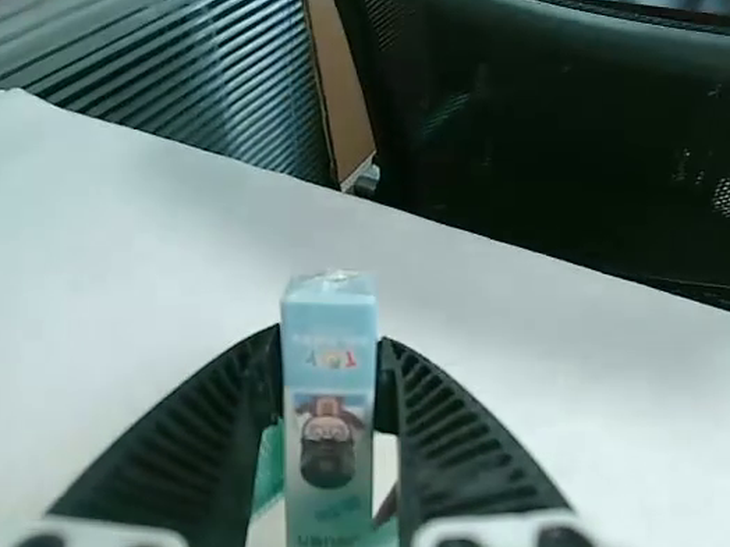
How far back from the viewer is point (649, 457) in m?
0.356

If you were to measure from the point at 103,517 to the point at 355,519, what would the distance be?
0.231 feet

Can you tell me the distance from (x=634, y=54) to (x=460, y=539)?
365mm

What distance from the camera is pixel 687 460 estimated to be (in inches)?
14.00

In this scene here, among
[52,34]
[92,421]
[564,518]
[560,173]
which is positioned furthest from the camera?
[52,34]

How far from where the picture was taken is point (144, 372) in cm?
39.8

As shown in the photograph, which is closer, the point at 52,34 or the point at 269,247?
the point at 269,247

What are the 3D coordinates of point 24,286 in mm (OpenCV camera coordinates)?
(-249, 9, 455)

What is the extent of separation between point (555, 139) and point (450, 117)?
0.299 ft

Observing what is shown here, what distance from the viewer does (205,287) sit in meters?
0.453

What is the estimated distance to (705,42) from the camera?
0.359 meters

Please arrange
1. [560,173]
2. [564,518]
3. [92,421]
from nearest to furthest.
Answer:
1. [564,518]
2. [92,421]
3. [560,173]

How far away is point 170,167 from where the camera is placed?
56.6 cm

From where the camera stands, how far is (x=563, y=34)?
0.378m

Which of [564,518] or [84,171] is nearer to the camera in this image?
[564,518]

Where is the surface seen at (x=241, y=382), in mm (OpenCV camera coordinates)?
(-22, 20, 114)

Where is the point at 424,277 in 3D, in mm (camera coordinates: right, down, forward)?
(44, 3, 463)

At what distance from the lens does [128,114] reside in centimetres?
95.6

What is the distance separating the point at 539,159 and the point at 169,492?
491 millimetres

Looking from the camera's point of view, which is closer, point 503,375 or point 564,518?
point 564,518

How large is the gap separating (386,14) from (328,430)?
0.410 metres

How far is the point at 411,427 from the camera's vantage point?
0.105 metres

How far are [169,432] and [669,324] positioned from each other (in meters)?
0.403
